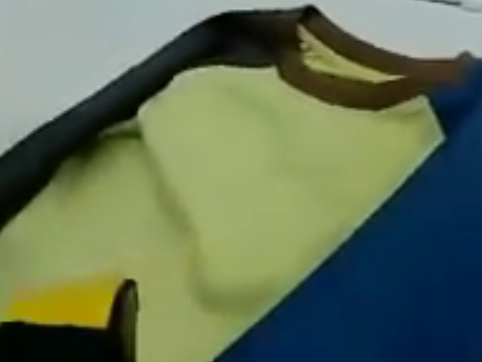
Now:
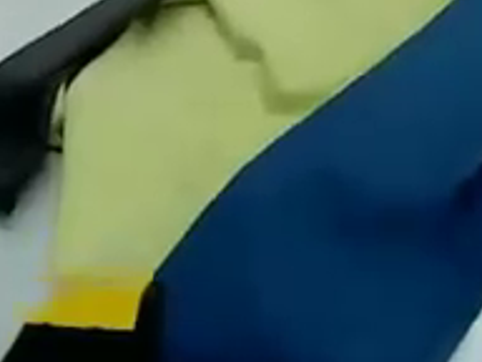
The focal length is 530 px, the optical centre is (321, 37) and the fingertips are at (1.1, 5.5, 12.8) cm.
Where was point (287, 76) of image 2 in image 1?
[221, 264]
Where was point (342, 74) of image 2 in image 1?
[287, 262]
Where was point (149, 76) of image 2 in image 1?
[75, 236]
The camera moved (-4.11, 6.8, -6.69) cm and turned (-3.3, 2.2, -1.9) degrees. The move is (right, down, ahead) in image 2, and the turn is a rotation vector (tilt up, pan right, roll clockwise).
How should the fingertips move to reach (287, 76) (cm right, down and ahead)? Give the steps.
Same point in image 1: (221, 264)
Lens distortion: too large to triangulate
Estimated depth ≈ 30.4 cm
Right of the camera = (x - centre x) × depth / focal length = (287 - 321) × 30.4 / 530 = -2.0 cm
Down from the camera = (y - centre y) × depth / focal length = (76 - 37) × 30.4 / 530 = 2.2 cm
From the fingertips = (right, down, depth) - fingertips = (-2.0, 2.2, 30.4) - (1.1, 5.5, 12.8) = (-3.1, -3.3, 17.6) cm
Between the fingers? no
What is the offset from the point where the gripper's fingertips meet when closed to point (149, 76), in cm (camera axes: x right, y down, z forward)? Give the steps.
Same point in image 1: (75, 236)
Lens distortion: too large to triangulate
Estimated depth ≈ 32.7 cm
Right of the camera ≈ -11.0 cm
Down from the camera ≈ 2.5 cm
From the fingertips = (right, down, depth) - fingertips = (-11.0, 2.5, 32.7) - (1.1, 5.5, 12.8) = (-12.1, -3.0, 19.9) cm
Between the fingers? no
